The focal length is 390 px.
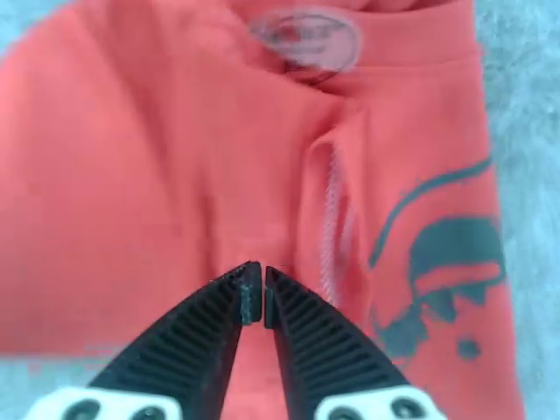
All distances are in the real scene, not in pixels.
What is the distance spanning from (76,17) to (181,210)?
68 mm

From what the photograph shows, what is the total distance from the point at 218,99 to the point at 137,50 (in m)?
0.028

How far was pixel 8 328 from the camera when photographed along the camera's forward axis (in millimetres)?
156

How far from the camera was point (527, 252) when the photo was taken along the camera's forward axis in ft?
0.526

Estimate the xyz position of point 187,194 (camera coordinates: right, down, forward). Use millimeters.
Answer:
(-36, -6, 139)

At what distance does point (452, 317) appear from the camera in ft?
0.532

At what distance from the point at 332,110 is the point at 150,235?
0.079 metres

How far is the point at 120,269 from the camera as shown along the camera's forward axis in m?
0.148

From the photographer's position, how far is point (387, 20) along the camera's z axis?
12.0cm

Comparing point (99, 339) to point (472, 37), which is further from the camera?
point (99, 339)

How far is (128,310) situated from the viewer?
0.501 feet

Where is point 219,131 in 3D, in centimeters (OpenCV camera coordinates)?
(-2.3, -2.6, 13.0)

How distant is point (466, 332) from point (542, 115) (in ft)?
0.293

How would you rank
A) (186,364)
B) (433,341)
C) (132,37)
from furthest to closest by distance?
(433,341) → (132,37) → (186,364)

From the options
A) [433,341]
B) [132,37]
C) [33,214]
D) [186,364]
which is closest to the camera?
[186,364]

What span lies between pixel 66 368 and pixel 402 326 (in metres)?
0.140

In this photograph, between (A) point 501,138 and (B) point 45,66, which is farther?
(A) point 501,138

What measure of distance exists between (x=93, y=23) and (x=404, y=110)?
10.3 cm

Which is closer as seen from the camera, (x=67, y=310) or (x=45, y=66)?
(x=45, y=66)

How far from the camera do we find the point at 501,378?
169 mm

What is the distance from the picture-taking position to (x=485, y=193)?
0.481 feet

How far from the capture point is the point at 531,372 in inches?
7.11

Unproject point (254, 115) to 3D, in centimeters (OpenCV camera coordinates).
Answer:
(-1.1, -3.1, 12.9)
